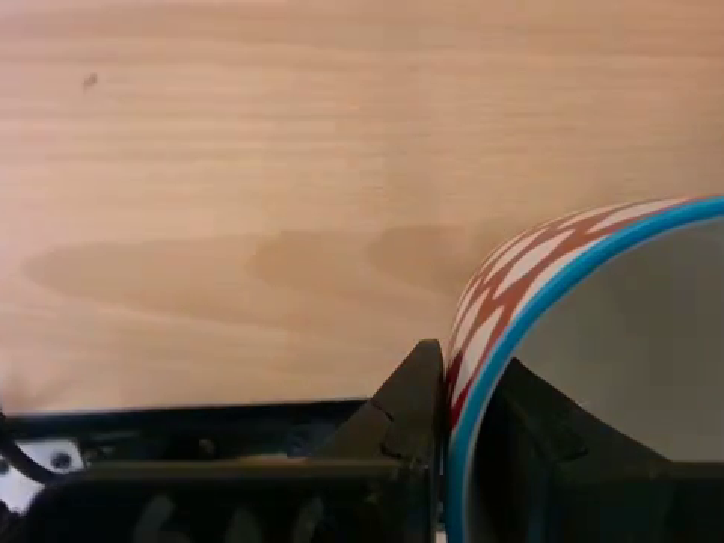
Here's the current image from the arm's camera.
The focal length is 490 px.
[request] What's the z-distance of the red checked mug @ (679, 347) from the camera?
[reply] 11.7 cm
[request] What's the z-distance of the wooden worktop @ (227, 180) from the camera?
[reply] 19.5 cm
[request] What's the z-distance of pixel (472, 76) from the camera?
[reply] 17.9 cm
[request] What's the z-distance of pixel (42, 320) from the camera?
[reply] 21.3 cm
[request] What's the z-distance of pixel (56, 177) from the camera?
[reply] 20.1 cm
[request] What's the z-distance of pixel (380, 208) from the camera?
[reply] 19.1 cm
